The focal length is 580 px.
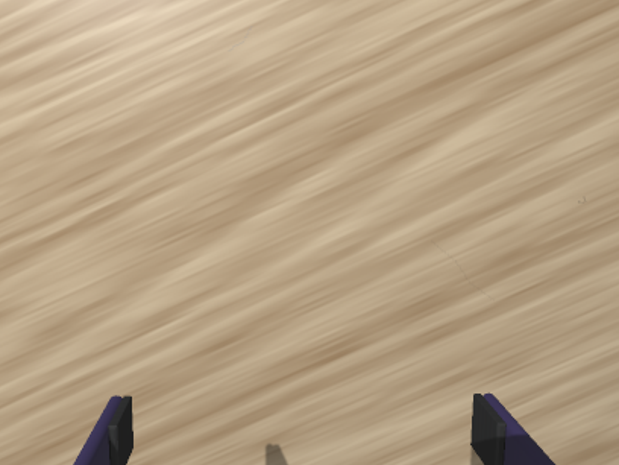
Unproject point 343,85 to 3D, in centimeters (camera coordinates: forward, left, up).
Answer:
(26.7, -1.5, 6.7)

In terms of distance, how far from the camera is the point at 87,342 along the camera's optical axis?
0.273 metres

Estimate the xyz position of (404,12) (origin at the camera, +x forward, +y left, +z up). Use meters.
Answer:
(0.264, -0.042, 0.098)

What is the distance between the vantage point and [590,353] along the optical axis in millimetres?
299

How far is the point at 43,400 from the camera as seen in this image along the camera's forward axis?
27.5 cm

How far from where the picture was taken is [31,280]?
0.265 m

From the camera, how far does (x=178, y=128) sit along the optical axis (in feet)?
0.859

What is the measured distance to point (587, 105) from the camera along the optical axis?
0.279m

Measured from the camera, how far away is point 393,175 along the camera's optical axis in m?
0.275

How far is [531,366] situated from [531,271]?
0.048 metres

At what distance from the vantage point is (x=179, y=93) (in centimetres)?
26.0

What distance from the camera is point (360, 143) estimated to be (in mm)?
271

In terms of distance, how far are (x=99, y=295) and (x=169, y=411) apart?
0.217 ft

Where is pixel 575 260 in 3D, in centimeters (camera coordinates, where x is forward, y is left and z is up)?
(29.1, -12.6, -1.3)
